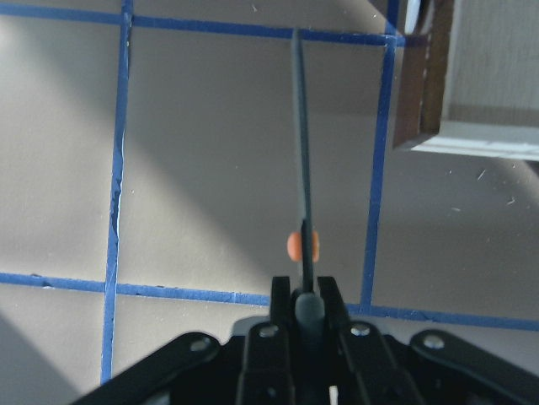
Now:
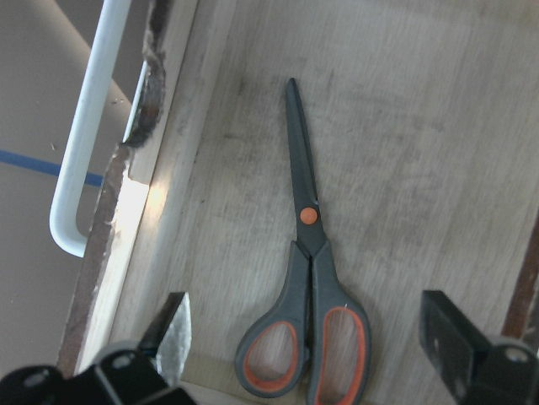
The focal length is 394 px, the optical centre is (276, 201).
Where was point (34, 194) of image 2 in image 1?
[240, 59]
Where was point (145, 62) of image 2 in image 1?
out of view
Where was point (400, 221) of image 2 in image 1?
out of view
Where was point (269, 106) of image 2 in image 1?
out of view
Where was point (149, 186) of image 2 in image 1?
out of view
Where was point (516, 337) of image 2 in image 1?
out of view
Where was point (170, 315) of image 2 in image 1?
on the gripper
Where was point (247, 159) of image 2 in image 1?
out of view
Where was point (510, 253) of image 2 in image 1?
out of view
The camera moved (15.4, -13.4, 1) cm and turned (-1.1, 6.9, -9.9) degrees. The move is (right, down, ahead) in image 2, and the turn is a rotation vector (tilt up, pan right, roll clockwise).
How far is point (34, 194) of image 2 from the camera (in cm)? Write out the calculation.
Same point in image 1: (240, 59)
Lens distortion: small
Corrected for the turn = (240, 59) rotated by (1.1, -6.9, 9.9) degrees = (218, 40)
Parallax in x = 218 - 34 = 184 px
Pixels from centre = 218 - 276 = -58 px
Depth = (focal length * move right - pixels from centre * move ahead) / parallax = (394 * 15.4 - (-58) * 1) / 184 = (6067.6 - (-58)) / 184 = 6125.6 / 184 = 33.3 cm
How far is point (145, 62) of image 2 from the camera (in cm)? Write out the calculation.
Same point in image 1: out of view, so can't triangulate
Depth: about 17.0 cm
